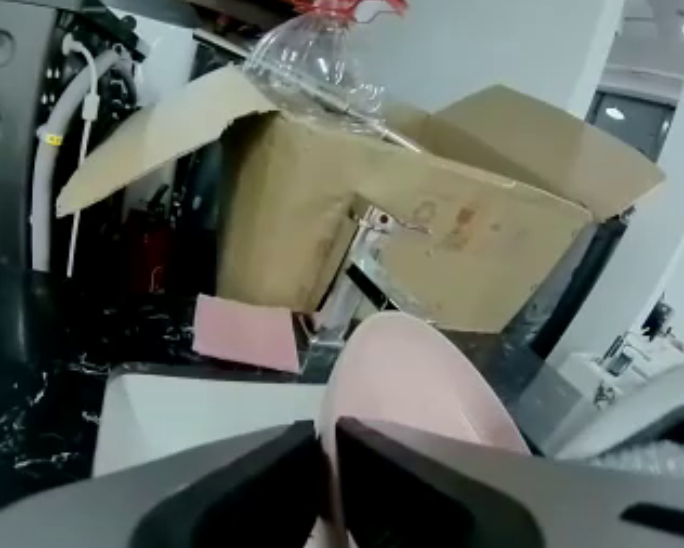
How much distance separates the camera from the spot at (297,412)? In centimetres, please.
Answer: approximately 33.1 centimetres
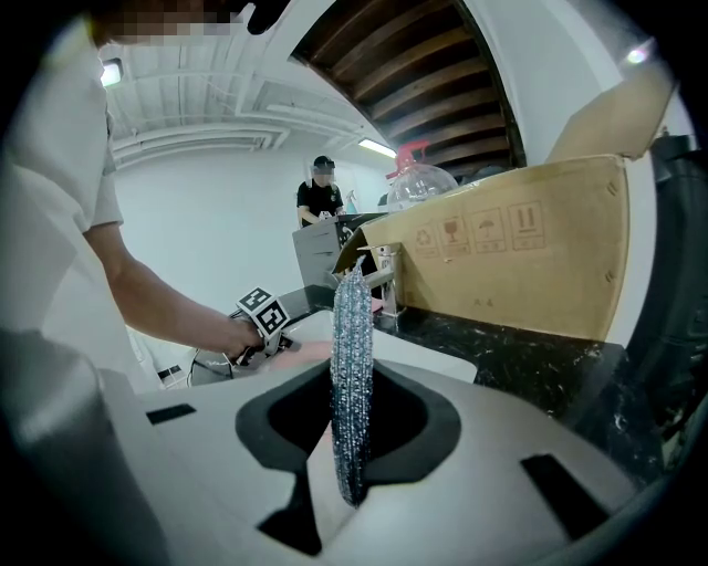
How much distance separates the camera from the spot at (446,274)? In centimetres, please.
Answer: approximately 31.2 centimetres
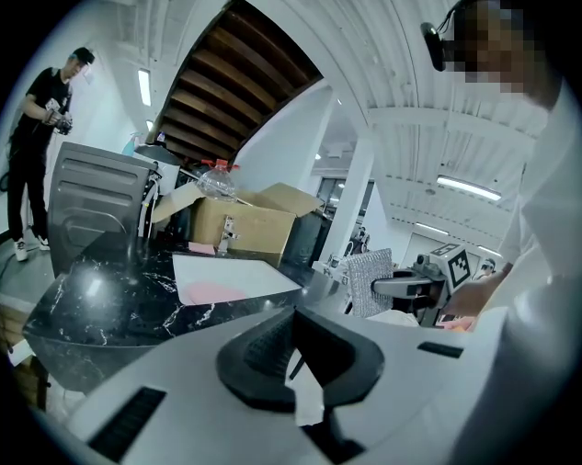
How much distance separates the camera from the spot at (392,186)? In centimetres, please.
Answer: approximately 300.5 centimetres
